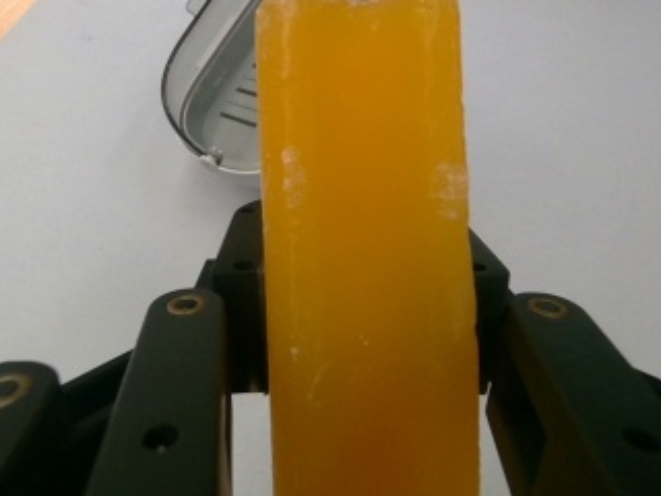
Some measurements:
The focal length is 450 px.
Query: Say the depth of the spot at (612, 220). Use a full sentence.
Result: The spot at (612, 220) lies at roughly 0.236 m from the camera.
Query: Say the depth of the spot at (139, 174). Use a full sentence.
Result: The spot at (139, 174) lies at roughly 0.260 m from the camera.
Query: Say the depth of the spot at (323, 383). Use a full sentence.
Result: The spot at (323, 383) lies at roughly 0.073 m from the camera.
